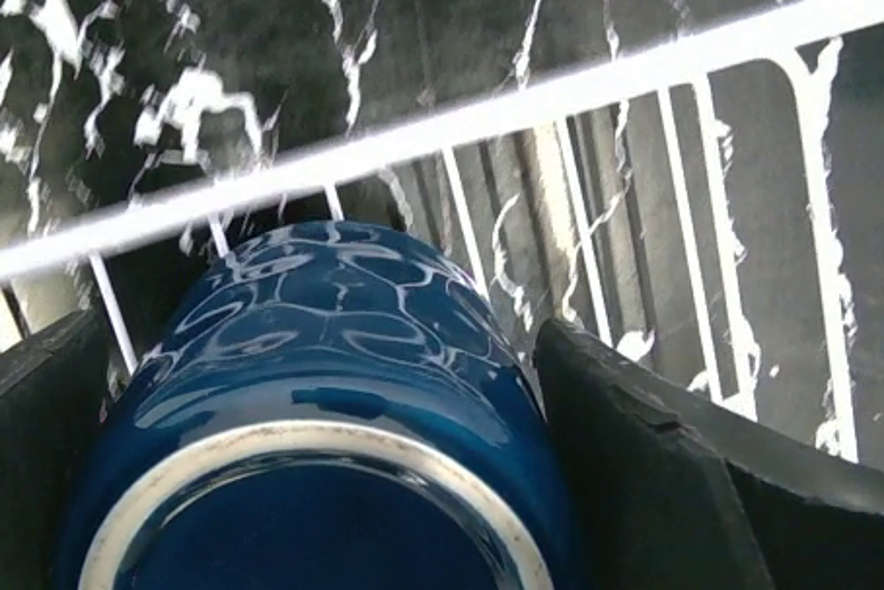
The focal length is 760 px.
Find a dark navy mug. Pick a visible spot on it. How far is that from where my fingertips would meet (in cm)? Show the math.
Where the fingertips would meet: pixel (328, 337), depth ≈ 14.9 cm
Dark navy mug: pixel (320, 503), depth ≈ 10.6 cm
Forward = object depth - fingertip depth = 10.6 - 14.9 = -4.3 cm
Right of the fingertips ≈ -0.1 cm
Down from the fingertips ≈ 1.8 cm
Straight-line distance = √(forward² + right² + down²) = √((-4.3)² + (-0.1)² + 1.8²) = 4.7 cm
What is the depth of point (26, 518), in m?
0.105
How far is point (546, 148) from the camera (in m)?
0.217
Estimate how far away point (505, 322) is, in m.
0.225
